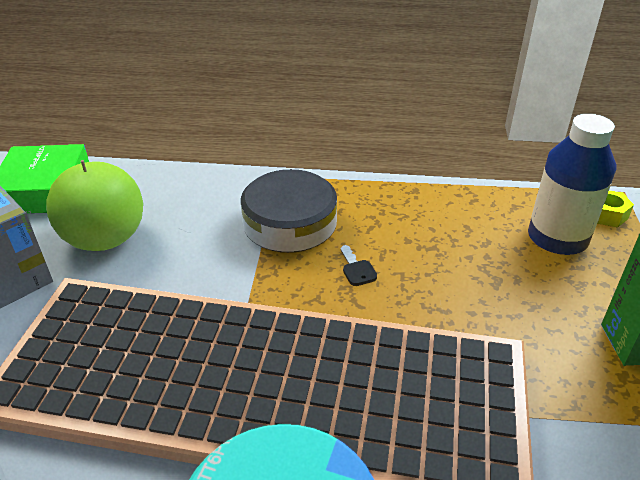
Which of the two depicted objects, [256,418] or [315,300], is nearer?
[256,418]

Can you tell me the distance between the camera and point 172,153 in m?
2.117

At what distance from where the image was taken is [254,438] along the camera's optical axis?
0.836 feet

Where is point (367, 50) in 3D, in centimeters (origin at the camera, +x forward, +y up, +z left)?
(274.5, 83.8, -21.0)

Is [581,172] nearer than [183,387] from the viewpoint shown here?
No

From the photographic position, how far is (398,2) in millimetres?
3193

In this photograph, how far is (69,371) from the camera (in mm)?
422

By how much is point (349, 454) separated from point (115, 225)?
330 millimetres

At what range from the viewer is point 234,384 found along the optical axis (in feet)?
1.354

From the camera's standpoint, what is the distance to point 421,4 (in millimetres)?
3169

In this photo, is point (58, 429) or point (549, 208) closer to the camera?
point (58, 429)

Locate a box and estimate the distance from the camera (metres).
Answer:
[37, 172], 0.588 metres

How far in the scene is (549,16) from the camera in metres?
1.873

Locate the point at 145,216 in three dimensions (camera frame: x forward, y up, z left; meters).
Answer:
(0.580, 0.022, 0.163)

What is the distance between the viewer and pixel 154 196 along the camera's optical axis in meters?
0.604

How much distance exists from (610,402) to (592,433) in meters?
0.030

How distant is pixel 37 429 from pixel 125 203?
191 mm

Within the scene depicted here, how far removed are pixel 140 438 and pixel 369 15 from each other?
9.728ft

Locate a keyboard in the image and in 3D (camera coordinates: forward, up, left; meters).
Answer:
(262,375), at (0.418, -0.091, 0.039)
